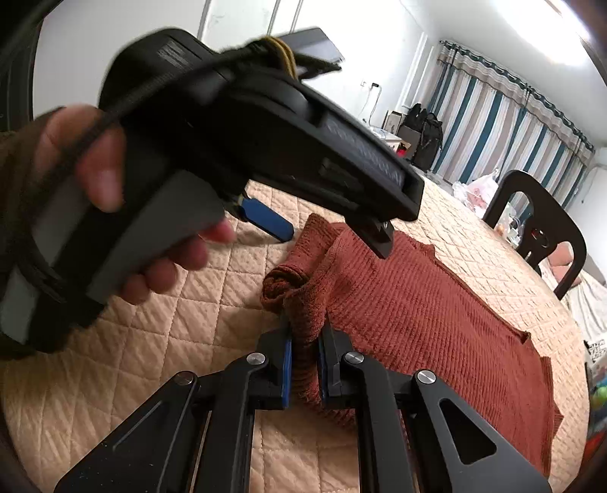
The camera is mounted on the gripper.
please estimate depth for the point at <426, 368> 12.1 cm
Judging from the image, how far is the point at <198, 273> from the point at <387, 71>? 300.4 cm
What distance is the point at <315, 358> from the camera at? 9.7 cm
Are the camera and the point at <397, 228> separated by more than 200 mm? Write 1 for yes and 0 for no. 1
